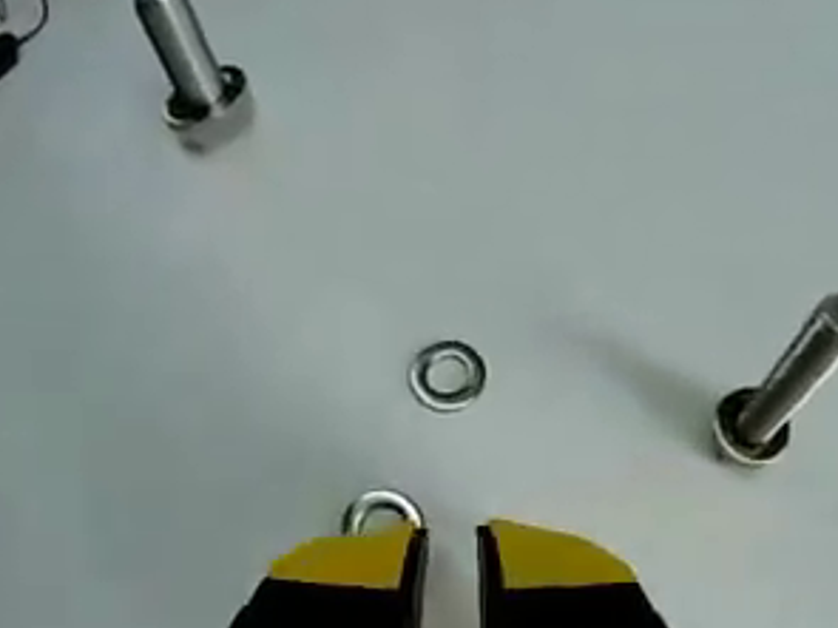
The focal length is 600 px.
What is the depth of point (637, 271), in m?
0.160
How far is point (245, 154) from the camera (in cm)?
21.4
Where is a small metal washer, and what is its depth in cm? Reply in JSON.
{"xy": [453, 350], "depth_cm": 15.4}
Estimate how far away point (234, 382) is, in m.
0.158
